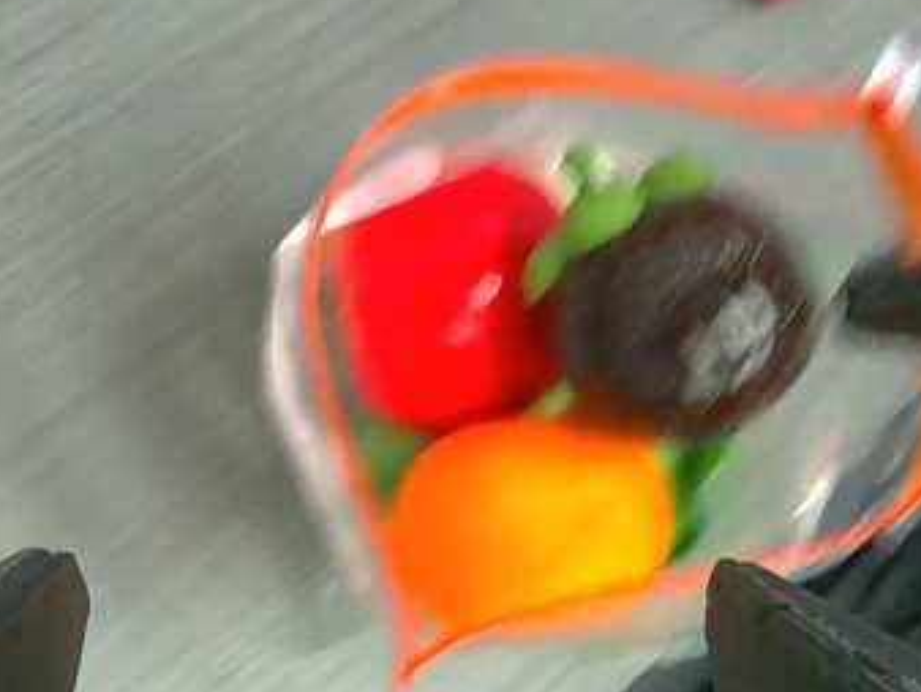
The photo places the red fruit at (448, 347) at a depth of 27.2 cm.
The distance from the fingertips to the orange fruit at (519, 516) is 12.0 cm.
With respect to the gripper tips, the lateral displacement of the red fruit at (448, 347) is 1.2 cm to the right.
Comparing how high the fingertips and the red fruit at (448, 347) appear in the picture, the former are lower.
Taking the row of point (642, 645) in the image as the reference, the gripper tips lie above it.
